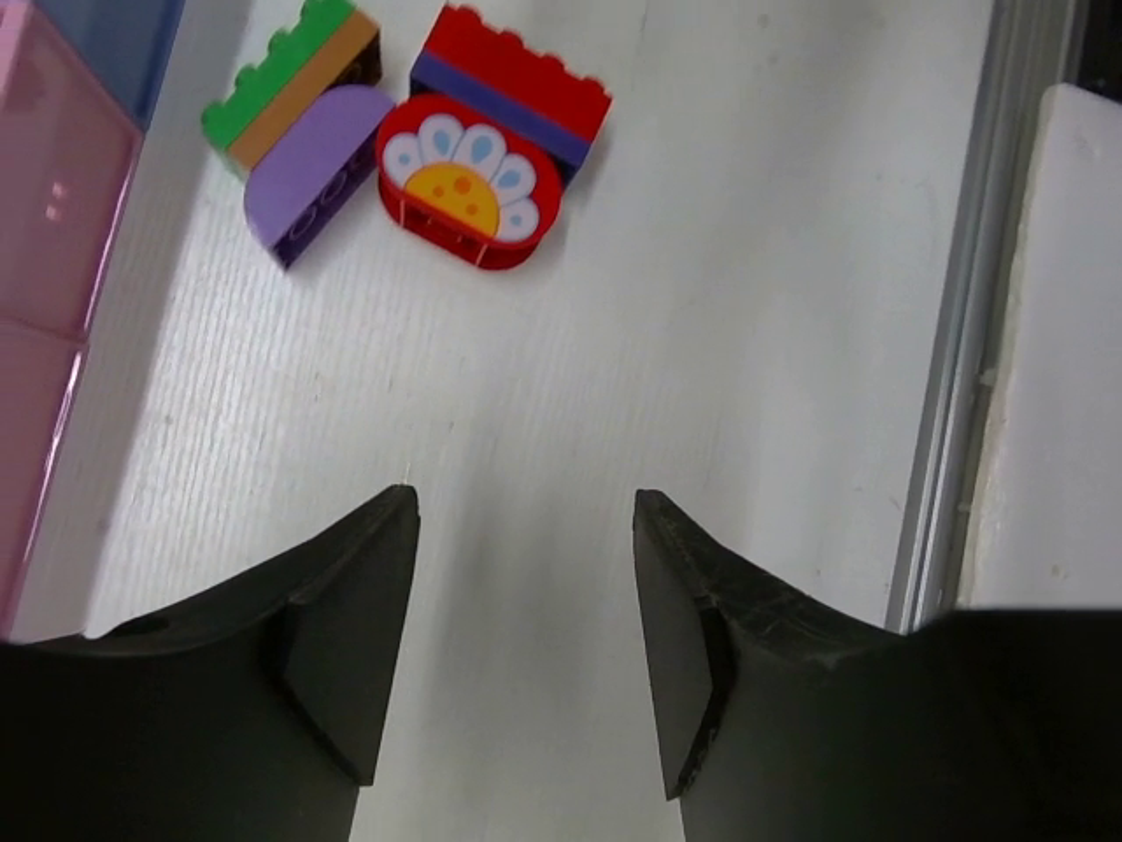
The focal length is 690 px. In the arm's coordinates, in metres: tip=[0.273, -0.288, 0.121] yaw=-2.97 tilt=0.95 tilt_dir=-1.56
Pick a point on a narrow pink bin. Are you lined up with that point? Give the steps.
Narrow pink bin: pixel (67, 141)
Spot straight below the gripper: (472, 486)
Error right in the picture ≈ -0.121 m
Error up in the picture ≈ 0.100 m
Picture right, in the arm's axes = (cos(yaw), sin(yaw)) = (cos(-2.97), sin(-2.97)) = (-0.985, -0.171)
Picture up, in the arm's axes = (-sin(yaw), cos(yaw)) = (0.171, -0.985)
Move = error right × picture right + error up × picture up = -0.121 × (-0.985, -0.171) + 0.100 × (0.171, -0.985) = (0.136, -0.078) m
New position = tip + move = (0.273, -0.288) + (0.136, -0.078) = (0.409, -0.366) m
Distance to move = √(0.136² + (-0.078)²) = 0.157 m
Lined up (within 0.02 m)? 0.157 ≥ 0.02, so no
